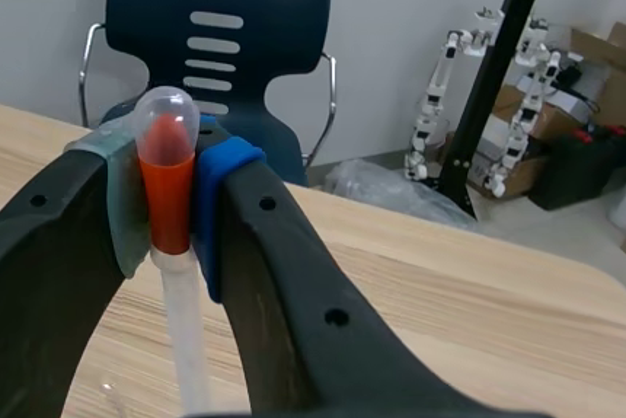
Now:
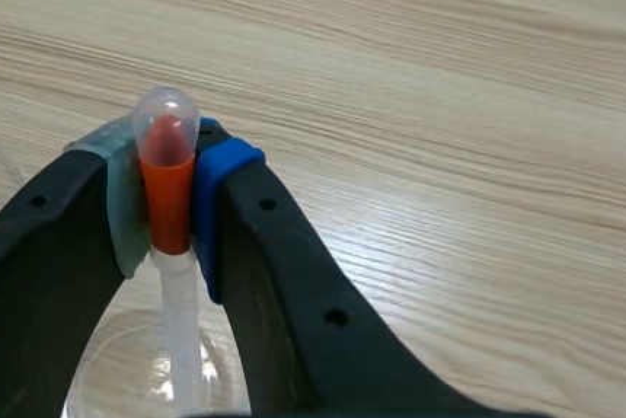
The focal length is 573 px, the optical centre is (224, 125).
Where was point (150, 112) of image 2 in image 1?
moved
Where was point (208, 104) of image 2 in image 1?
hidden
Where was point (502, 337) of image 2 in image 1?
out of view
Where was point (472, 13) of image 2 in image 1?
[448, 289]
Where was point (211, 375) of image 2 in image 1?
out of view
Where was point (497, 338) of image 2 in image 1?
out of view
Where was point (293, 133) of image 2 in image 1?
hidden
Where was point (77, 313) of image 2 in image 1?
on the gripper
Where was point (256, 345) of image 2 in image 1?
on the gripper
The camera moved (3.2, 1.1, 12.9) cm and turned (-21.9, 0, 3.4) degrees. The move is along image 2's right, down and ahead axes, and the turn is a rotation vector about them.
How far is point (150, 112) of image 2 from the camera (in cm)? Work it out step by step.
In image 1: it moved, so can't triangulate
Depth ≈ 9.8 cm
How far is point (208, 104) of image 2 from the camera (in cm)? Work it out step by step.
In image 1: hidden, so can't triangulate
Depth ≈ 29.6 cm
